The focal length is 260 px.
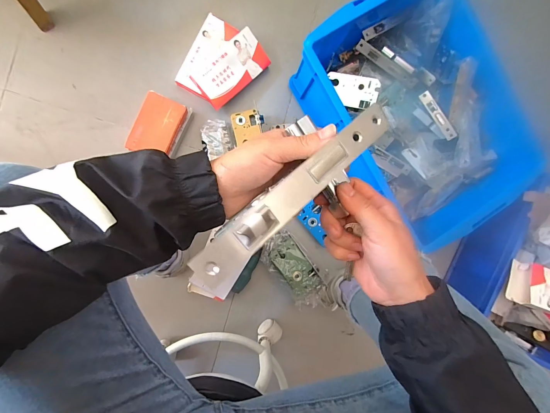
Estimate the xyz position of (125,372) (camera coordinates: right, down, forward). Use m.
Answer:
(-0.161, 0.179, 0.284)

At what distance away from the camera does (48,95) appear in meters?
0.589

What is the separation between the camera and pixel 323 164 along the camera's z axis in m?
0.180

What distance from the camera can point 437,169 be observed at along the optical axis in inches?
24.43

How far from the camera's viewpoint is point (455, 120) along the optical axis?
1.991 ft

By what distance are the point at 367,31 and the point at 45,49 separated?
709mm

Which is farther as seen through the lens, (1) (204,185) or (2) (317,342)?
(2) (317,342)

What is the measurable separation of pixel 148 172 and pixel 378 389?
0.348 metres

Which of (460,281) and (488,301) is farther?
(460,281)

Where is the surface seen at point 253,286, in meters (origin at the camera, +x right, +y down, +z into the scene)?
(-0.052, 0.195, 0.645)

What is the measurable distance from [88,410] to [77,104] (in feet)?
2.004

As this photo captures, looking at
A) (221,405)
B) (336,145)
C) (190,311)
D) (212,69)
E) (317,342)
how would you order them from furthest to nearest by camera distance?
(317,342) → (190,311) → (212,69) → (221,405) → (336,145)

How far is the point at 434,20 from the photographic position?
0.568 metres

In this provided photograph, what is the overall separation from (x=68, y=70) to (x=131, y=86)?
5.38 inches

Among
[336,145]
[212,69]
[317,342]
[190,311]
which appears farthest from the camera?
[317,342]

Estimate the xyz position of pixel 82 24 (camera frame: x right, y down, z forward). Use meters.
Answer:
(-0.425, -0.403, 0.583)

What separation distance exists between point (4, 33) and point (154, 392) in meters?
0.782

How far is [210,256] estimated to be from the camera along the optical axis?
601 millimetres

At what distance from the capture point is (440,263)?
0.743 meters

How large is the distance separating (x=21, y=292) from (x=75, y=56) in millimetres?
649

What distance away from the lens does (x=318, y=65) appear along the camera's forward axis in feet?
1.635

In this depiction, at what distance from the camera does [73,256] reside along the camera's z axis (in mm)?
164
